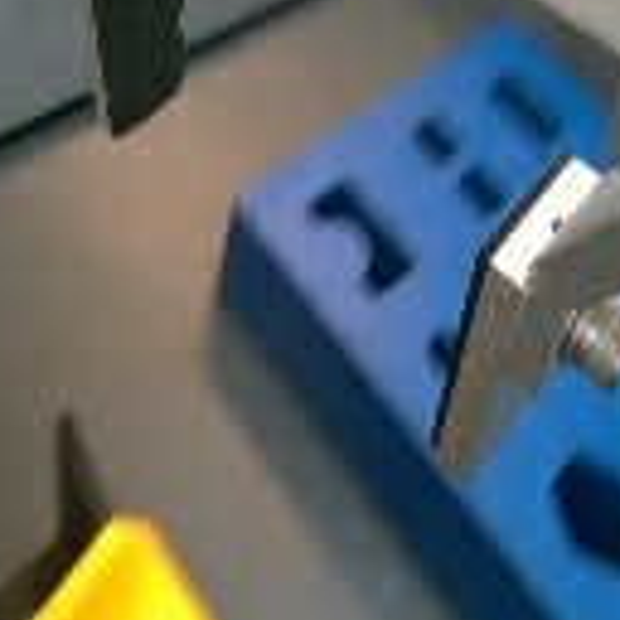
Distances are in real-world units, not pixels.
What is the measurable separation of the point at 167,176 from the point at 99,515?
7.91 inches

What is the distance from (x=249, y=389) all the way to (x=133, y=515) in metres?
0.077

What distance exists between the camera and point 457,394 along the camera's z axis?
12.6cm

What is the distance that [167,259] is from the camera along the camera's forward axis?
1.294 feet

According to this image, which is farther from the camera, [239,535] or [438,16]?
[438,16]

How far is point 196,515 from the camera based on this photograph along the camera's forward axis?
329 mm

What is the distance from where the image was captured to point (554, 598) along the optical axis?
0.298 meters

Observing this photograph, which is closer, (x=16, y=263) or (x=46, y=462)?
(x=46, y=462)

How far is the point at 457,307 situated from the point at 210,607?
154 mm

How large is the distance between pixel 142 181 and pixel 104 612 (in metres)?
0.227

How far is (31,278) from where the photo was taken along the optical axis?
36.6cm

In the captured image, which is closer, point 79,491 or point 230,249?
point 79,491

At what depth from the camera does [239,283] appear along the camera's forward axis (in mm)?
376

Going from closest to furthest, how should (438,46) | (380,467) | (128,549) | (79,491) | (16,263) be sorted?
(128,549) → (79,491) → (380,467) → (16,263) → (438,46)

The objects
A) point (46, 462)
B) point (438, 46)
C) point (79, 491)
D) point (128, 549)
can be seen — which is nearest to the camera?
point (128, 549)

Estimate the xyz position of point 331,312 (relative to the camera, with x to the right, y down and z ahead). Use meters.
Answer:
(0.009, 0.001, 0.339)

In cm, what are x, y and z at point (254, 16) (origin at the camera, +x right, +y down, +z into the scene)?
(-3.7, -14.3, 50.3)

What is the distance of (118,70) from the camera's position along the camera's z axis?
0.144 m

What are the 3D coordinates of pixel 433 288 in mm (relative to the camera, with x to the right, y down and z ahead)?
(57, -7, 362)

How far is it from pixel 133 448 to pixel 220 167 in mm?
149

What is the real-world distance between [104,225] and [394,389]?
17.0cm

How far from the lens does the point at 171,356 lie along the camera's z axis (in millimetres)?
366

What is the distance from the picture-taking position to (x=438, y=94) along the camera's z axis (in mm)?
435
